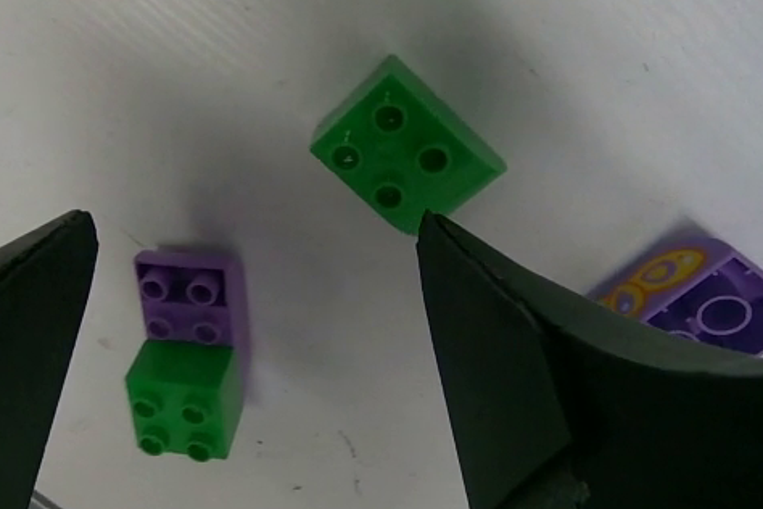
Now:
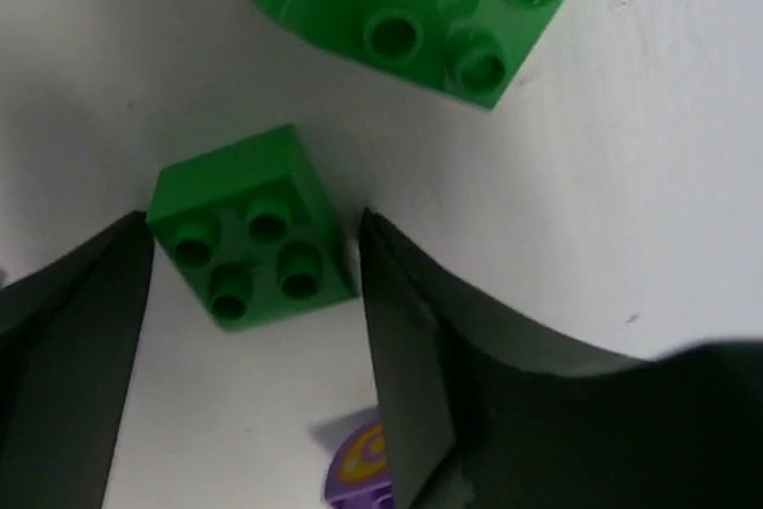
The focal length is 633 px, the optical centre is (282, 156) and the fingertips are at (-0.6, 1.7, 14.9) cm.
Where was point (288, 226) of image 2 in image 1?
[405, 115]
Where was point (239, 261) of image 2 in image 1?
[381, 155]
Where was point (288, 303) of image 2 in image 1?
[432, 177]
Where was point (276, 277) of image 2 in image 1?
[414, 160]
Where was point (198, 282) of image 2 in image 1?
[357, 181]
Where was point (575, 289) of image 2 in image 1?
[706, 113]
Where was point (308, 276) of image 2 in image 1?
[436, 150]
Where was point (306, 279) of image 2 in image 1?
[436, 153]
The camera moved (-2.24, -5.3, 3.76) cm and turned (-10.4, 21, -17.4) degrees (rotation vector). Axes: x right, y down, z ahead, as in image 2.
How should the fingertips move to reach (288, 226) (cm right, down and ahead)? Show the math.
Match in image 1: (405, 115)
Lens distortion: small
Corrected for the turn = (405, 115) rotated by (10.4, -21, 17.4) degrees = (198, 2)
Parallax in y = 2 - 226 = -224 px
Pixels from centre = 2 - 156 = -154 px
Depth = (focal length × move down - pixels from centre × move ahead) / parallax = (633 × (-5.3) - (-154) × 3.76) / (-224) = (-3354.9 - (-579.04)) / (-224) = -2775.86 / (-224) = 12.4 cm
Right of the camera = (x - centre x) × depth / focal length = (288 - 282) × 12.4 / 633 = 0.1 cm
Down from the camera = (y - centre y) × depth / focal length = (226 - 156) × 12.4 / 633 = 1.4 cm
Offset = (right, down, depth) - fingertips = (0.1, 1.4, 12.4) - (-0.6, 1.7, 14.9) = (0.7, -0.3, -2.5) cm
Is that point where the fingertips would close? no
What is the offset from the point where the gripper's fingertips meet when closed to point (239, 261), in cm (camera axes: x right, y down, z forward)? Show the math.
Match in image 1: (381, 155)
Lens distortion: small
Corrected for the turn = (381, 155) rotated by (10.4, -21, 17.4) degrees = (163, 33)
Parallax in y = 33 - 261 = -228 px
Pixels from centre = 33 - 156 = -123 px
Depth = (focal length × move down - pixels from centre × move ahead) / parallax = (633 × (-5.3) - (-123) × 3.76) / (-228) = (-3354.9 - (-462.48)) / (-228) = -2892.42 / (-228) = 12.7 cm
Right of the camera = (x - centre x) × depth / focal length = (239 - 282) × 12.7 / 633 = -0.9 cm
Down from the camera = (y - centre y) × depth / focal length = (261 - 156) × 12.7 / 633 = 2.1 cm
Offset = (right, down, depth) - fingertips = (-0.9, 2.1, 12.7) - (-0.6, 1.7, 14.9) = (-0.3, 0.4, -2.2) cm
Is that point where the fingertips would close? maybe
